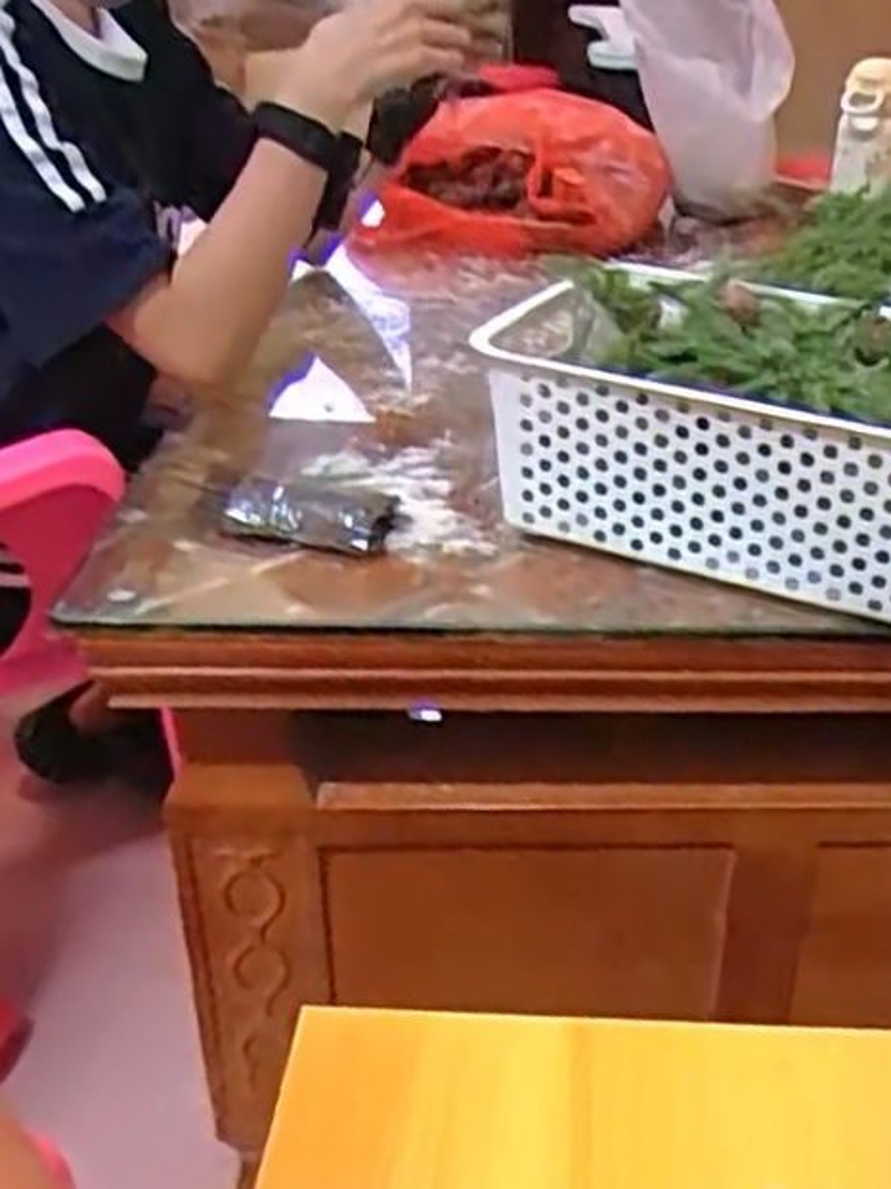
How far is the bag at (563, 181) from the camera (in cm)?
134.2
